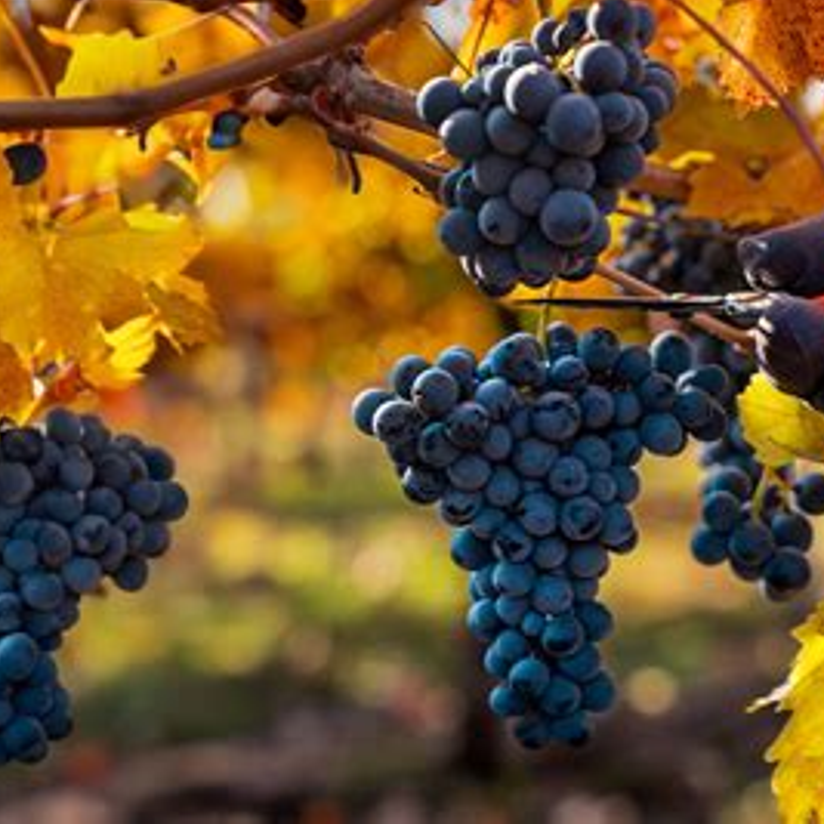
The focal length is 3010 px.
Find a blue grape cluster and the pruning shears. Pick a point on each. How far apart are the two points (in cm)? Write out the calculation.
Blue grape cluster: at (541, 492), depth ~ 117.1 cm
Pruning shears: at (720, 303), depth ~ 113.5 cm
Difference in the image plane ~ 9.7 cm
Depth difference = 117.1 - 113.5 = 3.6 cm
Straight-line distance = sqrt(difference in the image plane**2 + depth difference**2) = sqrt(9.7**2 + 3.6**2) = 10.3 cm
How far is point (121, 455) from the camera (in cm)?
130.1
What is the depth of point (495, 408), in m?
1.165
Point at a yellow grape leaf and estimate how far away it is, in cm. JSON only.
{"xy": [69, 273], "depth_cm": 120.6}
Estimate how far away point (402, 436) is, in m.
1.174
